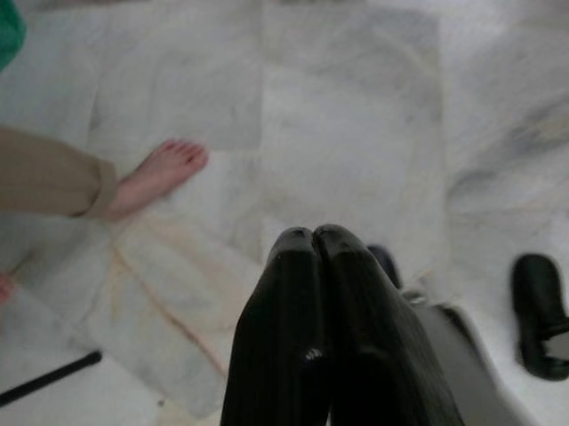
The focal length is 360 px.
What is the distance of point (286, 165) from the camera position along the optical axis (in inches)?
26.20

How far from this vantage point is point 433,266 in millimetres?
612

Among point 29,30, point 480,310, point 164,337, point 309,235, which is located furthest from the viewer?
point 29,30

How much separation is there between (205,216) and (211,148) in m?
0.130

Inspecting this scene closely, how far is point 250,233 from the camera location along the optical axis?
67.2cm

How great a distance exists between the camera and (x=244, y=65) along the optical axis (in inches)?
27.27

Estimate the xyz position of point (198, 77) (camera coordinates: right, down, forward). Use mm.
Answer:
(-174, -267, 710)

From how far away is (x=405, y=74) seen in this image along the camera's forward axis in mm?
642

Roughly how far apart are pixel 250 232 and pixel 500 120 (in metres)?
0.477

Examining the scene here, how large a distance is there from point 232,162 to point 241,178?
0.036 metres

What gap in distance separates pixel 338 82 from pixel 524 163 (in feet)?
1.132

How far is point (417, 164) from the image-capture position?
62.6 centimetres

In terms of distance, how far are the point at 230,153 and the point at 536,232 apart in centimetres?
54.4

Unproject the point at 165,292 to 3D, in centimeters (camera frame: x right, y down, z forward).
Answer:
(-23.4, 15.2, 69.7)

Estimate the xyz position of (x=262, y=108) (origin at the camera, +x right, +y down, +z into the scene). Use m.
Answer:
(-0.046, -0.197, 0.680)

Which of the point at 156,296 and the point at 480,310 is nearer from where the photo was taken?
the point at 480,310

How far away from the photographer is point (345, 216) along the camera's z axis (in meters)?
0.641

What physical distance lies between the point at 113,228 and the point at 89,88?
12.65 inches

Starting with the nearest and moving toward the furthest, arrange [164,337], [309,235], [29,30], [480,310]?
[309,235] → [480,310] → [164,337] → [29,30]

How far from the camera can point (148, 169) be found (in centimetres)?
68.2

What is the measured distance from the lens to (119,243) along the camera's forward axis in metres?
0.722

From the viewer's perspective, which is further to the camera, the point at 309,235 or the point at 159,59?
the point at 159,59

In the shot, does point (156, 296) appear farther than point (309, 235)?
Yes
